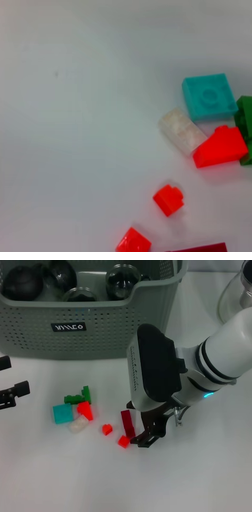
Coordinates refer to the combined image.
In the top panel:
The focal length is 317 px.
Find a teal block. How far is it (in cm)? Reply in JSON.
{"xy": [207, 97], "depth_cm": 23.1}
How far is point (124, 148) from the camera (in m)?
0.221
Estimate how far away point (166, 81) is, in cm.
24.7
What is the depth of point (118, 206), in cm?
20.5
